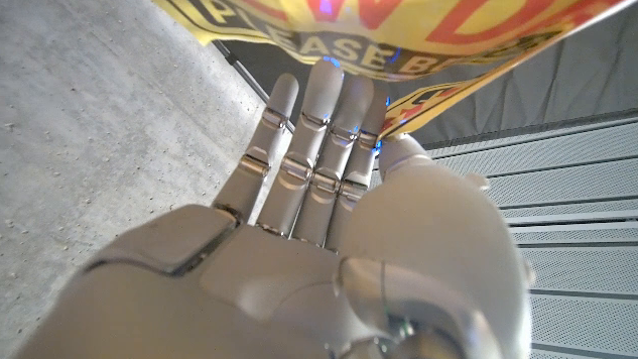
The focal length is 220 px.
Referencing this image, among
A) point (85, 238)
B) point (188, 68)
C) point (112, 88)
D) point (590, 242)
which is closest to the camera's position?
point (85, 238)

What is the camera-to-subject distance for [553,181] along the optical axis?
113.8 centimetres

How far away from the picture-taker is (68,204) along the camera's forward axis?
41.7 cm

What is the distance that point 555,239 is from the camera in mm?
1069

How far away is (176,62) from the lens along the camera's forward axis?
2.059ft

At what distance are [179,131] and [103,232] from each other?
0.894ft

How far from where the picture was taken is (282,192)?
0.113m

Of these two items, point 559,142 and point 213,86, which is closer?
point 213,86

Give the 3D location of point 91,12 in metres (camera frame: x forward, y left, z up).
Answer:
(0.486, 0.469, 0.317)

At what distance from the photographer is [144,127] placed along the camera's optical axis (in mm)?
539

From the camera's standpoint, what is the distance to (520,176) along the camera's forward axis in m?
1.208

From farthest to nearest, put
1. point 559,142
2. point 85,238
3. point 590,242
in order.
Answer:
point 559,142 → point 590,242 → point 85,238

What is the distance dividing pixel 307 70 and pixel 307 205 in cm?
64.0

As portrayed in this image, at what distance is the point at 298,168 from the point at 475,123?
2.523ft

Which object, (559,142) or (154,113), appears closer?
(154,113)

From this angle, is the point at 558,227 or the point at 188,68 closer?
the point at 188,68

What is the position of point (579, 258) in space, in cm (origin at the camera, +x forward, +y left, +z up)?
(102.5, -123.7, -34.9)

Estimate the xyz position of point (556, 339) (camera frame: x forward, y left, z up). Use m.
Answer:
(0.971, -1.084, -0.673)

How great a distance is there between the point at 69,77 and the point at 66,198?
213 mm

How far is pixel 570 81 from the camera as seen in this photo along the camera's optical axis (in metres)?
0.532

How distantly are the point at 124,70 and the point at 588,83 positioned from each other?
107.5 cm

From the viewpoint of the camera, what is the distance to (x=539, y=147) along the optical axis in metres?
1.221

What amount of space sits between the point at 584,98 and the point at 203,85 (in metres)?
1.018
